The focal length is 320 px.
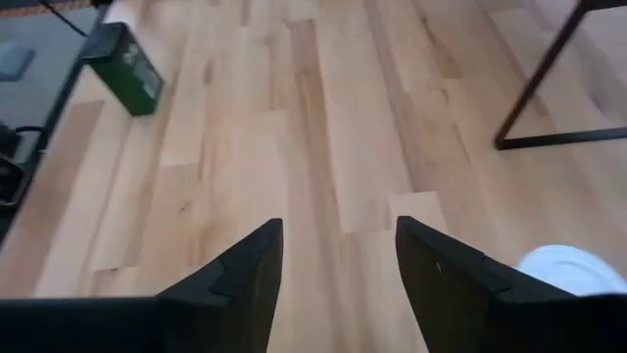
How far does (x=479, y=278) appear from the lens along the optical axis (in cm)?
6.4

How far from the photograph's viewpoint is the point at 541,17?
0.386m

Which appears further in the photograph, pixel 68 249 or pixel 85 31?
pixel 85 31

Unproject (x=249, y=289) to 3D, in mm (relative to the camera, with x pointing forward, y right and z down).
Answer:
(67, -13, 23)

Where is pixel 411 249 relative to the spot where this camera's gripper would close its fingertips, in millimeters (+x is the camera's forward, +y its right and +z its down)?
(-17, 19, 2)

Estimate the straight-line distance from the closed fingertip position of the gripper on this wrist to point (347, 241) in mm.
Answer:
163

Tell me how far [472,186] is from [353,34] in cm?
24.4

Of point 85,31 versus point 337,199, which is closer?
point 337,199

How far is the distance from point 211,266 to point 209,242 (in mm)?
224

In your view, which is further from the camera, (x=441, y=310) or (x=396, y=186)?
(x=396, y=186)

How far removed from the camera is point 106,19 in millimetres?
487

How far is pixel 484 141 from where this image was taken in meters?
0.304

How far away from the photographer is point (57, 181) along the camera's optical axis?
0.331 metres

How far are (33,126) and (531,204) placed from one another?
21.05 inches

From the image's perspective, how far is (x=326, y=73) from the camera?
374 mm

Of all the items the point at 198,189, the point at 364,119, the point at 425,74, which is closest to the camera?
the point at 198,189

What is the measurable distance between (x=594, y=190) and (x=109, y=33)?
47.1 cm

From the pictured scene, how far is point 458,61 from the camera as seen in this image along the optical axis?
1.188 ft

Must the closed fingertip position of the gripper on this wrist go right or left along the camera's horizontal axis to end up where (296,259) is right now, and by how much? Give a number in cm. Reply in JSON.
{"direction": "left", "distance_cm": 2.3}

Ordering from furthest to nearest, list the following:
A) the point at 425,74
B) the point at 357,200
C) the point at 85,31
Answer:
1. the point at 85,31
2. the point at 425,74
3. the point at 357,200

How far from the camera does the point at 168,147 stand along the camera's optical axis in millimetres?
341

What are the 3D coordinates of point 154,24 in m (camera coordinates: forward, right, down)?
(0.465, -0.231, -0.225)

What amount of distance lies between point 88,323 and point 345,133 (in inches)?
11.92

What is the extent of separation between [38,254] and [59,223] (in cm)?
3.1

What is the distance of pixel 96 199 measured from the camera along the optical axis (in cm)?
31.5

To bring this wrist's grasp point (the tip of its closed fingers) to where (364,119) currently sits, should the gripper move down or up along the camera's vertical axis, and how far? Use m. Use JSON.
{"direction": "up", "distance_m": 0.079}

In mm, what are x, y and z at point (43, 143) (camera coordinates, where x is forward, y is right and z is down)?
(362, -307, -38)
